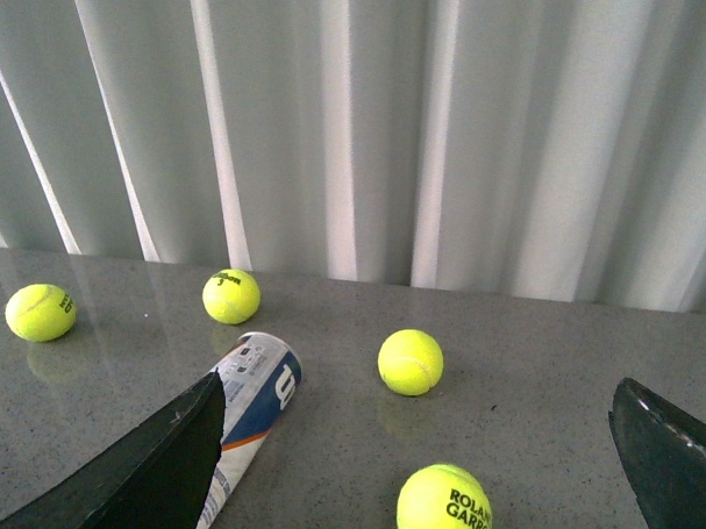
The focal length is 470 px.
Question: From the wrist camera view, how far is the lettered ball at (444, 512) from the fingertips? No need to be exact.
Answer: 24cm

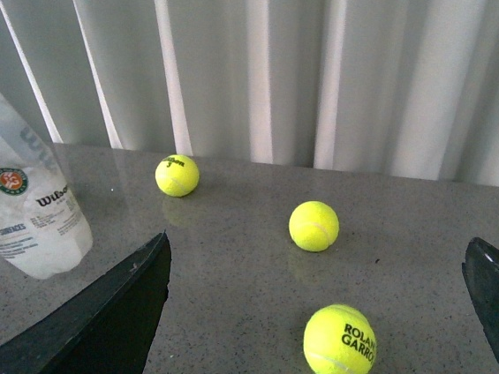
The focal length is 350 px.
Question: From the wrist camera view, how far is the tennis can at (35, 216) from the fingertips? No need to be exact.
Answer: 33cm

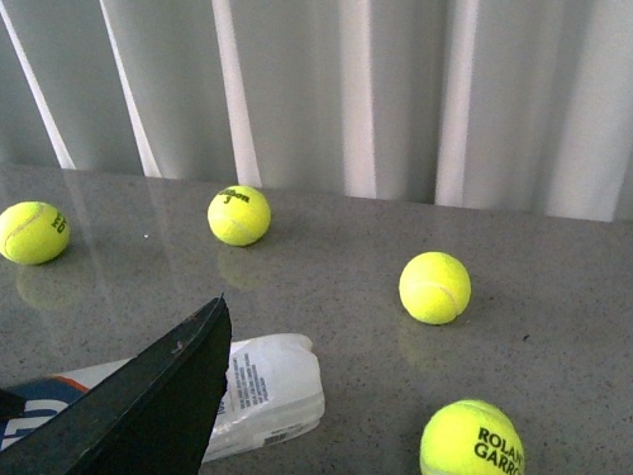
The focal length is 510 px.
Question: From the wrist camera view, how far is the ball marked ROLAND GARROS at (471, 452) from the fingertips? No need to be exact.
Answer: 24cm

